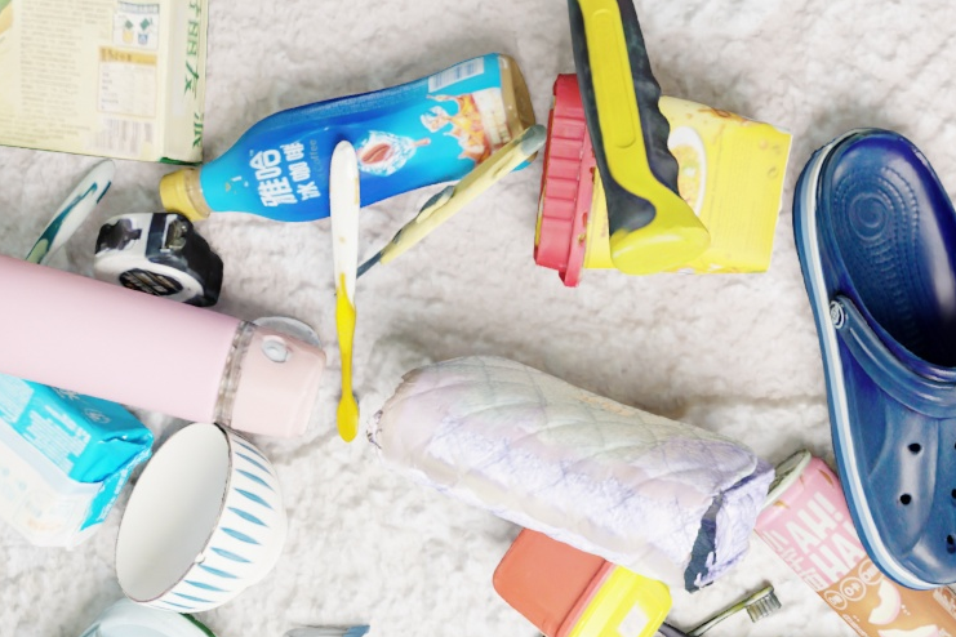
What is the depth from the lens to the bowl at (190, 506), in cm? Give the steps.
Opposite edges: (197, 423), (197, 613)
Physical span parallel to the image plane: about 11.6 cm
Span in pixels = 613 - 423 = 190 px
Focal length: about 1180 px
Distance = focal length * physical span / span in pixels = 1180 * 11.6 / 190 = 72.0 cm
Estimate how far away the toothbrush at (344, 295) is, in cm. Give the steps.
Opposite edges: (344, 140), (344, 441)
Physical span parallel to the image plane: about 17.6 cm
Span in pixels = 441 - 140 = 301 px
Distance = focal length * physical span / span in pixels = 1180 * 17.6 / 301 = 69.0 cm
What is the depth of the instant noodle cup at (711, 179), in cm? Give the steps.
Opposite edges: (540, 181), (783, 179)
Physical span parallel to the image plane: about 13.2 cm
Span in pixels = sqrt((783 - 540)^2 + (181 - 179)^2) = 243 px
Distance = focal length * physical span / span in pixels = 1180 * 13.2 / 243 = 64.1 cm
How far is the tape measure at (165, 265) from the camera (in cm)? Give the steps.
Opposite edges: (96, 237), (223, 270)
Physical span parallel to the image plane: about 7.8 cm
Span in pixels = sqrt((223 - 96)^2 + (270 - 237)^2) = 131 px
Distance = focal length * physical span / span in pixels = 1180 * 7.8 / 131 = 70.3 cm
